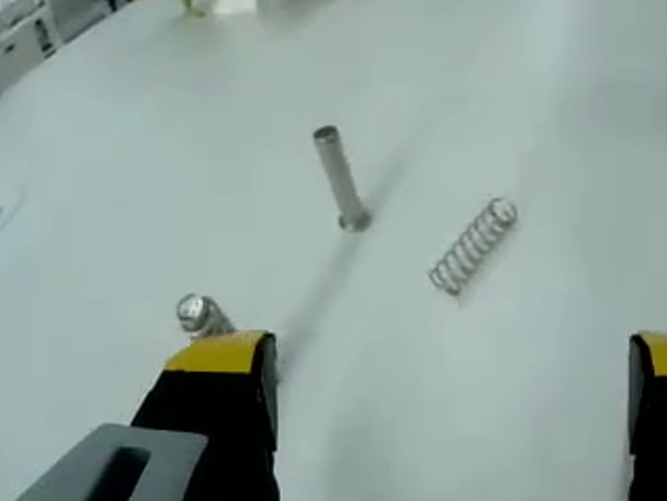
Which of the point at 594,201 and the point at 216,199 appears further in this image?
the point at 216,199

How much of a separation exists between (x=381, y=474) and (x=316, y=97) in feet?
0.916

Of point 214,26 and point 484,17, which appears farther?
point 214,26

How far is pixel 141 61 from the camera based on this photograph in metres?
0.544

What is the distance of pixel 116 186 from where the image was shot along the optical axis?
0.330 meters

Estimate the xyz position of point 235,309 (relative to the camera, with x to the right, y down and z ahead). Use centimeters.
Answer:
(-5.0, 3.1, 21.9)

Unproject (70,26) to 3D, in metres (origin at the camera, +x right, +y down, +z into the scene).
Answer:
(-1.889, -1.315, 2.338)

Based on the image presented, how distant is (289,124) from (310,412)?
8.51 inches

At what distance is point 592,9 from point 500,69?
164 millimetres

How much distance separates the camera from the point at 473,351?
17.0 centimetres

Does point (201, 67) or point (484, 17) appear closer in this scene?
point (484, 17)

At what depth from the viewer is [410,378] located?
171 mm

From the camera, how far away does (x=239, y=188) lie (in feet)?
0.926

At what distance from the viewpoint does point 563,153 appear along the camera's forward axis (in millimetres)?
223

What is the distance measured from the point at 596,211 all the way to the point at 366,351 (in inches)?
5.13

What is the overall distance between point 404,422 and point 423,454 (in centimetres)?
1.5

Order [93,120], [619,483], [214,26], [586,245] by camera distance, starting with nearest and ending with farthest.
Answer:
[619,483] → [586,245] → [93,120] → [214,26]

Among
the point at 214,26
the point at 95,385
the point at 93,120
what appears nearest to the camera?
the point at 95,385

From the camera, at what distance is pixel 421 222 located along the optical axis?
222mm

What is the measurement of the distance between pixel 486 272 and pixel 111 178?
30.6cm

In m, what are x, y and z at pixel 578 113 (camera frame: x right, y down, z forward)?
(0.155, -0.084, 0.242)

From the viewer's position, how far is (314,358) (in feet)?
0.623

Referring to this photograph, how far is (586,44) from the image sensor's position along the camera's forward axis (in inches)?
11.55
